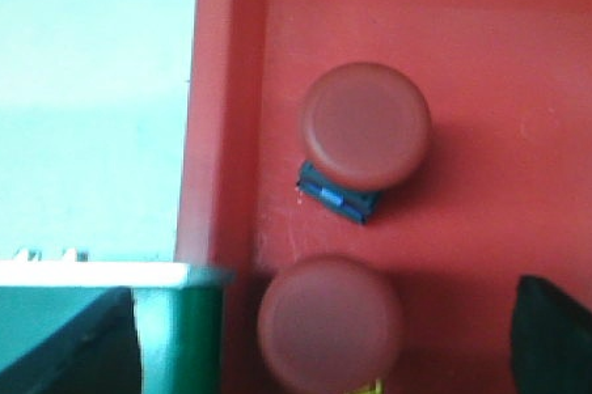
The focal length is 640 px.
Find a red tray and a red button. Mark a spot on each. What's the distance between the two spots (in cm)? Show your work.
Red tray: pixel (566, 32), depth ≈ 27.0 cm
Red button: pixel (366, 121), depth ≈ 18.2 cm
Gap across the image ≈ 9.8 cm
Depth gap = 27.0 - 18.2 = 8.8 cm
Distance = √(gap across the image² + depth gap²) = √(9.8² + 8.8²) = 13.2 cm
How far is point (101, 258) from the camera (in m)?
0.250
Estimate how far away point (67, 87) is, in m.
0.266
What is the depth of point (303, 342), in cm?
16.8
